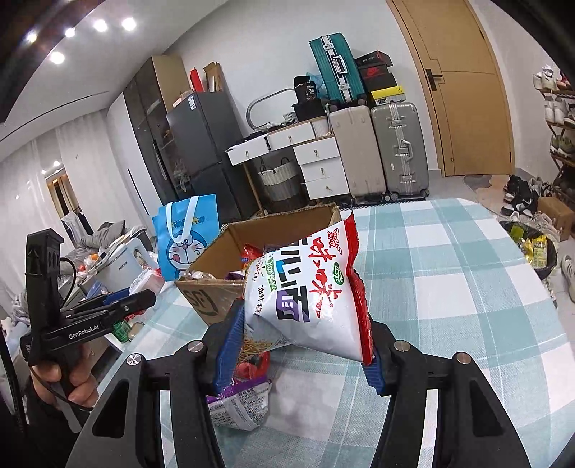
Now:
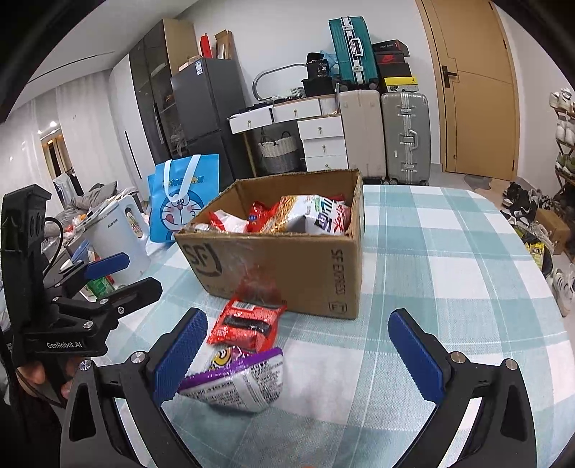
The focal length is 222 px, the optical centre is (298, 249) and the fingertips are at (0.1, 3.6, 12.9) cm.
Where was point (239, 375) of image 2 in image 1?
[228, 399]
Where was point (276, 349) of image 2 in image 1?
[263, 378]
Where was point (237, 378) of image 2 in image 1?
[227, 402]
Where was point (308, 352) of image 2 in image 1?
[295, 378]
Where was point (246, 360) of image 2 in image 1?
[235, 387]
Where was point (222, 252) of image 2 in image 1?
[215, 296]
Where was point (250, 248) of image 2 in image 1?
[236, 293]
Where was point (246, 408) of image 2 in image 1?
[238, 426]
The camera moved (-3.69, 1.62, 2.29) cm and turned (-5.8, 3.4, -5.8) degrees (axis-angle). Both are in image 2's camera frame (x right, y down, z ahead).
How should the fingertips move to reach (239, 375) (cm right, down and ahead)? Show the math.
In image 1: (228, 399)
Lens distortion: too large to triangulate
Estimated depth ≈ 12.7 cm
Right of the camera ≈ -3.9 cm
Down from the camera ≈ 8.4 cm
Offset = (right, down, depth) - fingertips = (-3.9, 8.4, 12.7) - (0.1, 3.6, 12.9) = (-4.0, 4.8, -0.2) cm
Between the fingers? no
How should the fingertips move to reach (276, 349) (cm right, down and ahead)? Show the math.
In image 1: (263, 378)
Lens distortion: too large to triangulate
Estimated depth ≈ 15.7 cm
Right of the camera ≈ -1.6 cm
Down from the camera ≈ 7.7 cm
Offset = (right, down, depth) - fingertips = (-1.6, 7.7, 15.7) - (0.1, 3.6, 12.9) = (-1.7, 4.1, 2.8) cm
Between the fingers? no
